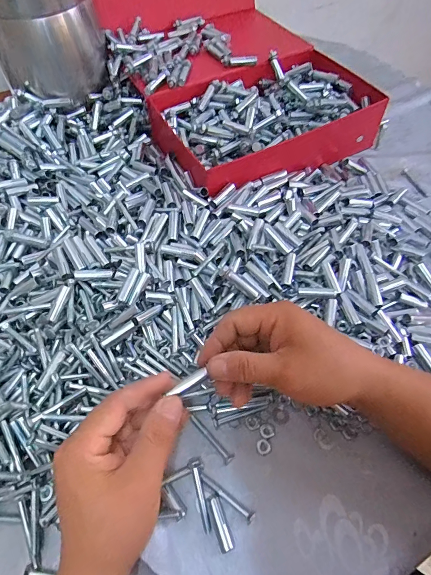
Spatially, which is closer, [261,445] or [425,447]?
[425,447]

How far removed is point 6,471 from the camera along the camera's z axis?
30.3cm

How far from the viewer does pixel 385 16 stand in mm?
949

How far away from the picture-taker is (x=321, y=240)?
1.367 feet

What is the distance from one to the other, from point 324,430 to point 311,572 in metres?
0.110

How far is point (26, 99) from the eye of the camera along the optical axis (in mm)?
521

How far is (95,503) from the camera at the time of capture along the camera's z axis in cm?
21.8

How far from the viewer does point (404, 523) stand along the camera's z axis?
297 mm

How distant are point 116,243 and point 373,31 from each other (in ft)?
3.434

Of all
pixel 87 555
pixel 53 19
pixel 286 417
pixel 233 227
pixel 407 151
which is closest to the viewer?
pixel 87 555

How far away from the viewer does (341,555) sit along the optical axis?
11.31 inches

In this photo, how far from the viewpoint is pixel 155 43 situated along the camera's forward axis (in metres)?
0.562

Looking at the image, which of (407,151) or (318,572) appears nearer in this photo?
(318,572)

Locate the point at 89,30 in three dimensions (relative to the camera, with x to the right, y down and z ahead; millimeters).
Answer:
(-185, -376, 515)

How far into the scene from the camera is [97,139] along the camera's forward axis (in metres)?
0.540

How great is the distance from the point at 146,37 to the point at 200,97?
0.548 ft

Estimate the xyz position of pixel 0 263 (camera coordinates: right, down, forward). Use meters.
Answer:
(-0.255, -0.029, 0.417)

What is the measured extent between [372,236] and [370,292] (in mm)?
88

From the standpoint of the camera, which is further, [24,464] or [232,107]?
[232,107]

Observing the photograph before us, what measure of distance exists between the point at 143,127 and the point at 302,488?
52.4 centimetres

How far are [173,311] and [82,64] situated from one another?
42.8 centimetres

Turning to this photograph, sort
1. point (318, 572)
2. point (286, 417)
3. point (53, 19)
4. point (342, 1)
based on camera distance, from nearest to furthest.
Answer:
point (318, 572) → point (286, 417) → point (53, 19) → point (342, 1)

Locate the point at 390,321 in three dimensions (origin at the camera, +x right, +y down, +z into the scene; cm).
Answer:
(19.1, 3.7, 38.2)
